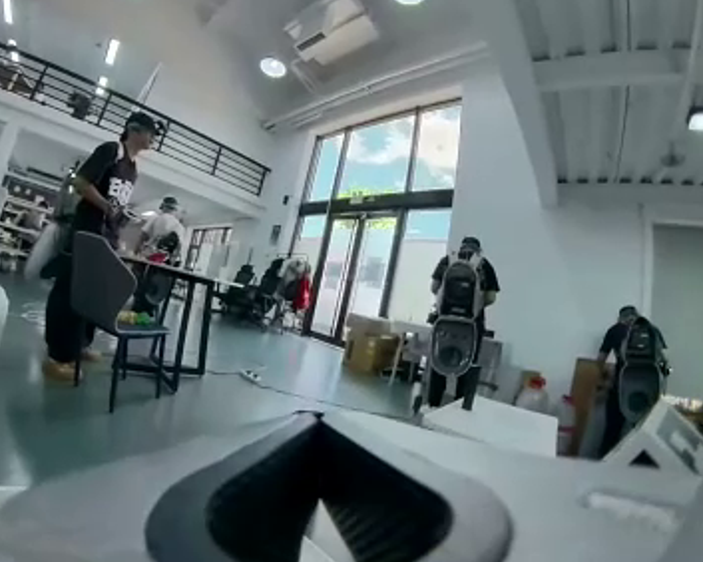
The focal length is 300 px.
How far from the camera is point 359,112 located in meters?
5.134

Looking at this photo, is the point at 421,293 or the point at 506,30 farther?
the point at 421,293

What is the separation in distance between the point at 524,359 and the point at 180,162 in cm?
638.1

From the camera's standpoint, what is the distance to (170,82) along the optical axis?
15.495ft

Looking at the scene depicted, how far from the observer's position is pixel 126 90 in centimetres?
453.4

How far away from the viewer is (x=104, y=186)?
124.8 cm

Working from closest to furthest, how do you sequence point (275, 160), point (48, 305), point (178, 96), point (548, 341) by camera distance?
point (48, 305) < point (548, 341) < point (178, 96) < point (275, 160)

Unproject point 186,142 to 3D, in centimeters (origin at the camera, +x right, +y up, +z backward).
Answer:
(-335.2, 285.6, -517.9)

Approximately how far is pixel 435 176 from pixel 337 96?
2.480 metres

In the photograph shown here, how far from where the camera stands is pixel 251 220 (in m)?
6.614

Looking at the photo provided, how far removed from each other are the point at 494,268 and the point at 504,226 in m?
0.520

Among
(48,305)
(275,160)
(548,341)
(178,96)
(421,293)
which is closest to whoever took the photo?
(48,305)

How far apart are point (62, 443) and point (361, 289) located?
4404 millimetres

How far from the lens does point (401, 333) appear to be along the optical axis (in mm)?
3576

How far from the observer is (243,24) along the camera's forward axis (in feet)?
15.186

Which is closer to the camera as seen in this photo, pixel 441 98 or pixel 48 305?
pixel 48 305

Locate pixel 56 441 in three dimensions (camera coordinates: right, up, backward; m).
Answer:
(-1.048, -0.625, -0.721)

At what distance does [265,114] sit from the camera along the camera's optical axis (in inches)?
252.80

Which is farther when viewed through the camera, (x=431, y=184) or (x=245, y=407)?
(x=431, y=184)

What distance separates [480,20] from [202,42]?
21.804ft

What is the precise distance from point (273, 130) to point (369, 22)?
3692 mm

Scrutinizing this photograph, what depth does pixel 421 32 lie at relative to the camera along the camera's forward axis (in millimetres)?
4020

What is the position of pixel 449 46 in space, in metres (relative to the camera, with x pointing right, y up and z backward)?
(1.615, 3.543, -3.813)
